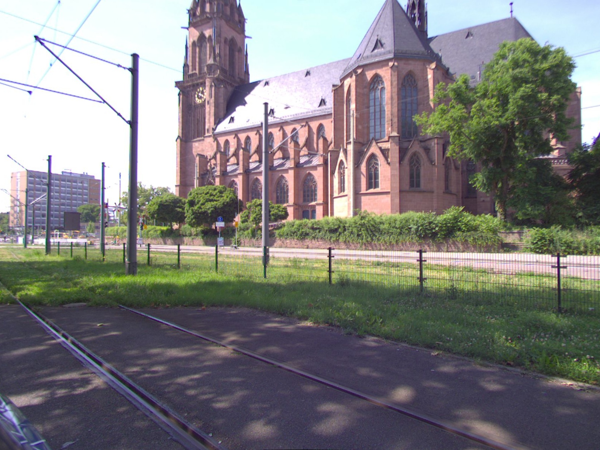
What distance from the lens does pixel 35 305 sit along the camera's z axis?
26.6 feet

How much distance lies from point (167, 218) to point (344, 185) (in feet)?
91.4

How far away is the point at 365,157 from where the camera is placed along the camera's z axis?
4145 centimetres

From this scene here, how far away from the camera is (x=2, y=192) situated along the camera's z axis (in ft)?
146

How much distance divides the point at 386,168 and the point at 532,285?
30973 millimetres

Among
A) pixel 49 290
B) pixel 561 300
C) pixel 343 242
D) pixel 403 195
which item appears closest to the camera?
pixel 561 300

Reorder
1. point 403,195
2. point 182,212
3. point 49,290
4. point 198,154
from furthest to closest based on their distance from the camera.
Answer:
point 198,154
point 182,212
point 403,195
point 49,290

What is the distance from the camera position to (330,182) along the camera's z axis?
1817 inches

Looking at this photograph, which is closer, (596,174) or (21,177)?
(21,177)

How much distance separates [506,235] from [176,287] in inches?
1189

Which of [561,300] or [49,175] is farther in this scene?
[49,175]

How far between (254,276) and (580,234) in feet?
86.0

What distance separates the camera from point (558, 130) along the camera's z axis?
1117 inches

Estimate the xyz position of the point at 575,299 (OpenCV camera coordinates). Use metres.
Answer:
(5.92, 1.56, 7.98)

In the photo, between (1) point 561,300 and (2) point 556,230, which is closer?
(1) point 561,300

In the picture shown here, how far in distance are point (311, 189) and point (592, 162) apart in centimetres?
3469

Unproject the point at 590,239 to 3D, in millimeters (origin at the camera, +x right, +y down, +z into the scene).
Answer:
(20808, 967, 26508)

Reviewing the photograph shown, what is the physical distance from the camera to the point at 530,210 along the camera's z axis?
96.4 ft

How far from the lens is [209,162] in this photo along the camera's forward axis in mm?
67133

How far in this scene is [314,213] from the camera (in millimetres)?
57196

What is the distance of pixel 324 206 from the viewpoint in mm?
55209

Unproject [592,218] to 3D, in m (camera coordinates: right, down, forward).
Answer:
(22.96, -0.49, 29.09)

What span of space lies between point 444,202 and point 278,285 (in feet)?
115
